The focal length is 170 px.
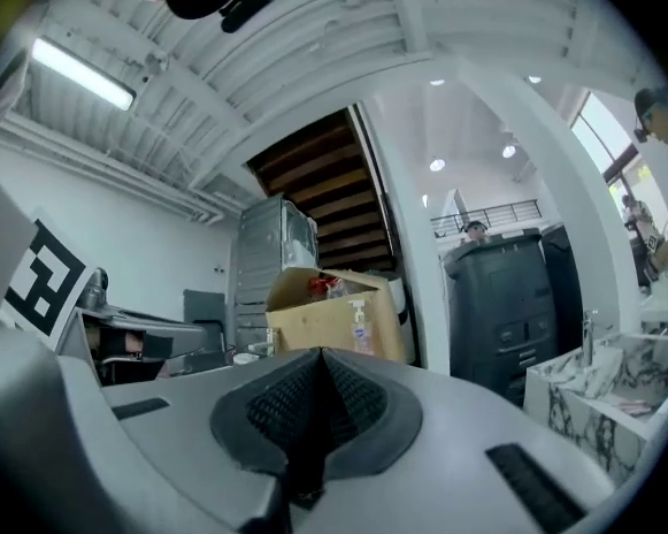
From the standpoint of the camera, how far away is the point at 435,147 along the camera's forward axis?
12.358 ft

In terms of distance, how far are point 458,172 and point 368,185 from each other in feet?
15.87

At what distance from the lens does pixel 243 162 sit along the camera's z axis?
5.055ft

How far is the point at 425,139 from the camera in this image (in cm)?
353.5

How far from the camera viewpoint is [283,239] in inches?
46.63

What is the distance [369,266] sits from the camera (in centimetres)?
249.7

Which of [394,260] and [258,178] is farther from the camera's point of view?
[394,260]

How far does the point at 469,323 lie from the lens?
73.3cm

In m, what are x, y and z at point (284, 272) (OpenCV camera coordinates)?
(-0.229, 0.024, 0.785)

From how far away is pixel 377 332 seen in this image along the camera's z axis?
543 mm

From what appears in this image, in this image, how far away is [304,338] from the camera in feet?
2.17

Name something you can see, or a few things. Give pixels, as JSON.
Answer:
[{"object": "dark bin", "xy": [514, 309]}]

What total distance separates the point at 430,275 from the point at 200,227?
9.623 feet

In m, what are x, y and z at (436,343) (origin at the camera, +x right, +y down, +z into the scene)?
(0.441, 0.327, 0.660)

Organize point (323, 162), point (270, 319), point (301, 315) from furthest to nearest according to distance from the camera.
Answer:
point (323, 162) → point (270, 319) → point (301, 315)

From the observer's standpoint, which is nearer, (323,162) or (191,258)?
(323,162)

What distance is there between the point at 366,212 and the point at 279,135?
1272 millimetres

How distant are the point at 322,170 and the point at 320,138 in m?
0.34
